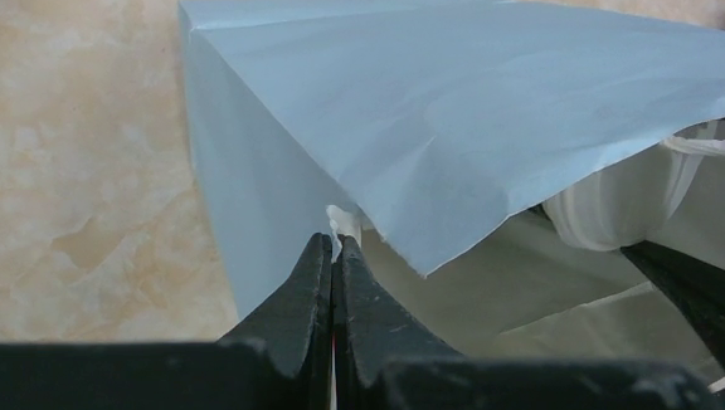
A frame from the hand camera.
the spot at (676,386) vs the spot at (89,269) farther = spot at (89,269)
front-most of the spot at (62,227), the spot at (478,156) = spot at (478,156)
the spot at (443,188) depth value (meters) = 0.130
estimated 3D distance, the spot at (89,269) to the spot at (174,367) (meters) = 0.344
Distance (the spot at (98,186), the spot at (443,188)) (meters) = 0.288
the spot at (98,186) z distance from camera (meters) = 0.345
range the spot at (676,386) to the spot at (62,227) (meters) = 0.365
